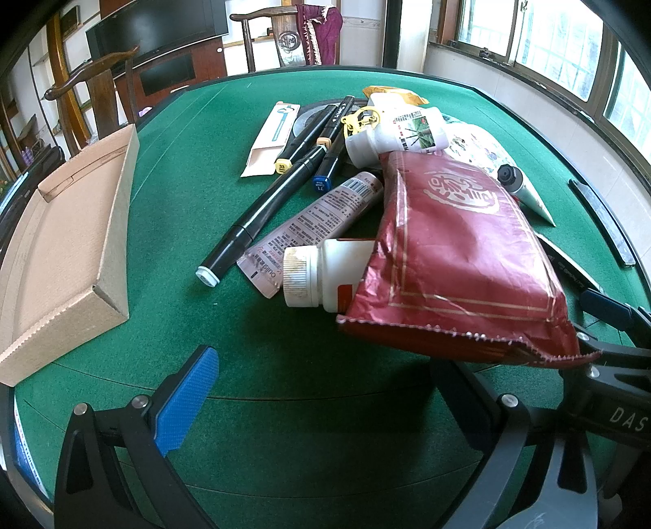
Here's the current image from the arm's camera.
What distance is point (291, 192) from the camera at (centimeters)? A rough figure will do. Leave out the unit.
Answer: 17
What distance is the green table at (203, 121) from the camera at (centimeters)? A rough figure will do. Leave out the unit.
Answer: 28
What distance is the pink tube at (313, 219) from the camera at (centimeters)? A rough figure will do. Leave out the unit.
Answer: 15
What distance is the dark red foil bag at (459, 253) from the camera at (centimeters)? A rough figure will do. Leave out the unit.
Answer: 7
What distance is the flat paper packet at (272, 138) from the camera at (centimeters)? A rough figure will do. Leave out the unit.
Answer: 19
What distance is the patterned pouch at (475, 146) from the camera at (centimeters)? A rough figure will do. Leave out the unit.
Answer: 17
